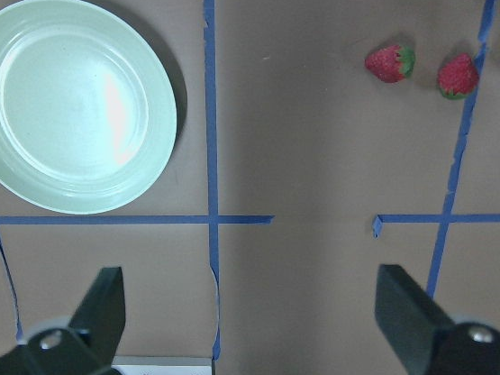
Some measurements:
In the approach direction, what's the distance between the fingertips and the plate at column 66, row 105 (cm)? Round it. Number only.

25

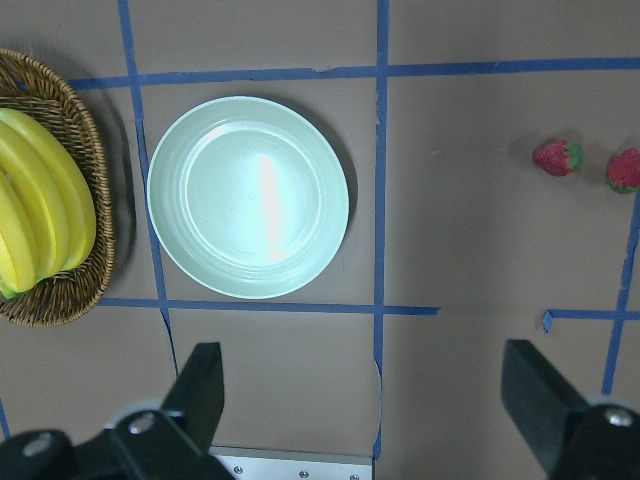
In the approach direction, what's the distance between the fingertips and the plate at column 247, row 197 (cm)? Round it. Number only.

32

